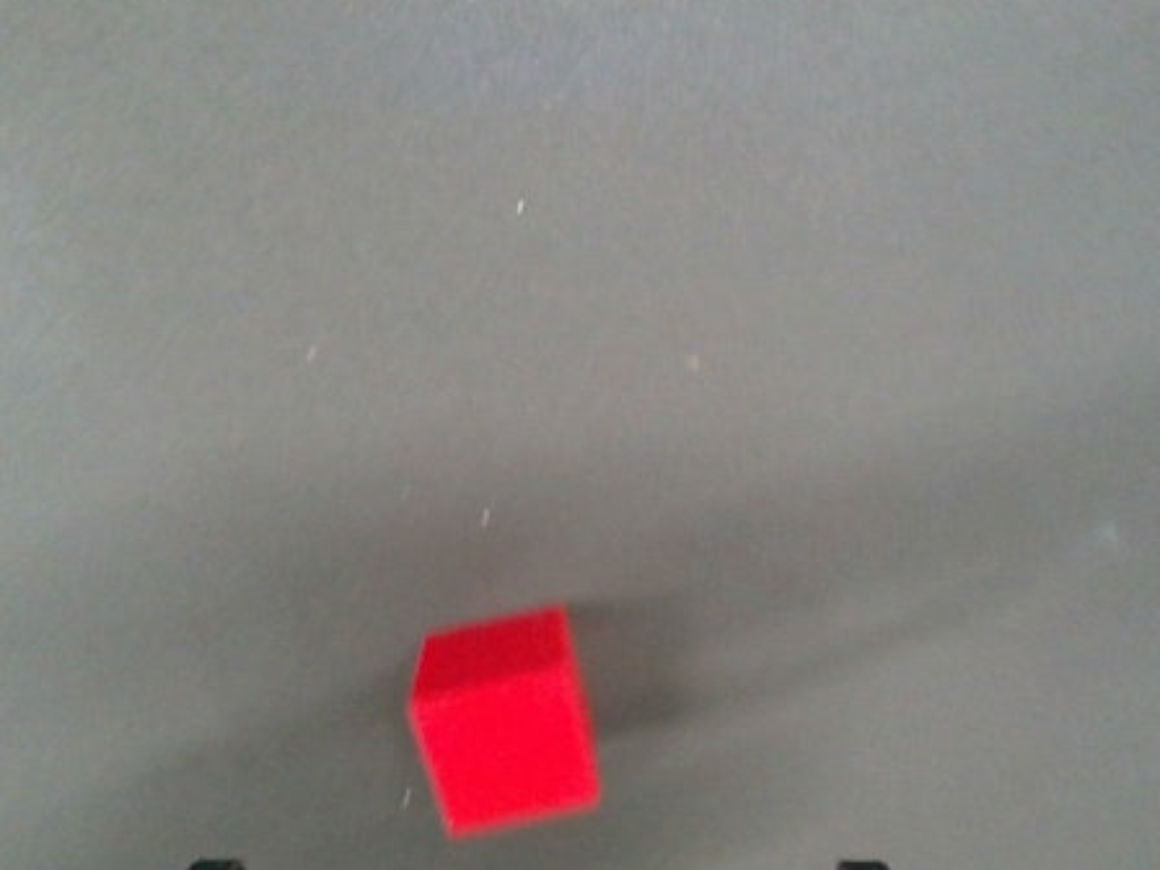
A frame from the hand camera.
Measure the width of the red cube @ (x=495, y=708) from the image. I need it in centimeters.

3.7

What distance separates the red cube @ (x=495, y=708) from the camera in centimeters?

21.4

